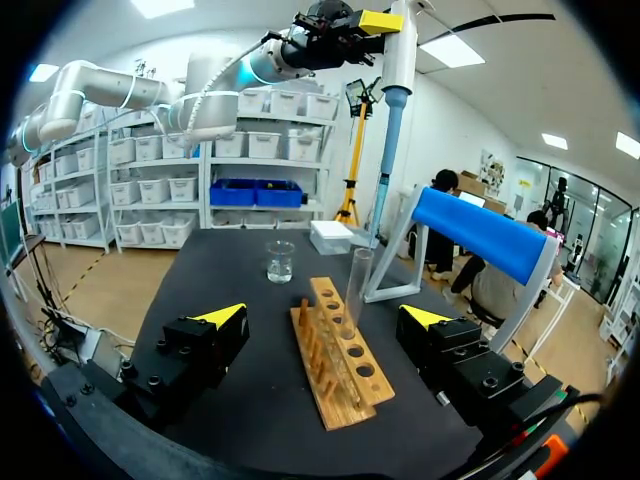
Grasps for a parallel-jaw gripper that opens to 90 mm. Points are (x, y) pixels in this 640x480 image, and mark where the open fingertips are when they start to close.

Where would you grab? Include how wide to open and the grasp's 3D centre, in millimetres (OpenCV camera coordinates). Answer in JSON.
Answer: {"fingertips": [[262, 257], [298, 259]], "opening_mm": 84, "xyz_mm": [-101, 56, 476]}

